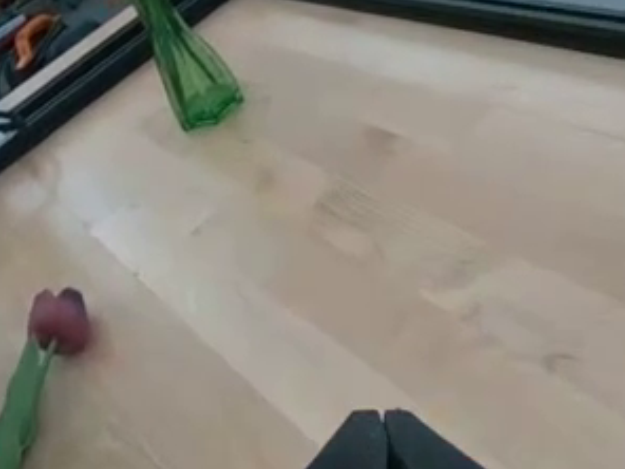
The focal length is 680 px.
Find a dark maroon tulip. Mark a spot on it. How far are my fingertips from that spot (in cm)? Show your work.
Where the fingertips would meet: at (387, 433), depth ≈ 10.9 cm
Dark maroon tulip: at (58, 320), depth ≈ 42.8 cm
Ahead = object depth - fingertip depth = 42.8 - 10.9 = 31.9 cm
Right of the fingertips ≈ -17.6 cm
Down from the fingertips ≈ -1.7 cm
Straight-line distance = sqrt(ahead^2 + right^2 + down^2) = sqrt(31.9^2 + (-17.6)^2 + (-1.7)^2) = 36.5 cm
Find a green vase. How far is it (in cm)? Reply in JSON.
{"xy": [203, 91], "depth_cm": 55.7}
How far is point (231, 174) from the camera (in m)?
0.507
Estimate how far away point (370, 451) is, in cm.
8.7
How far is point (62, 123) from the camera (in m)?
0.698
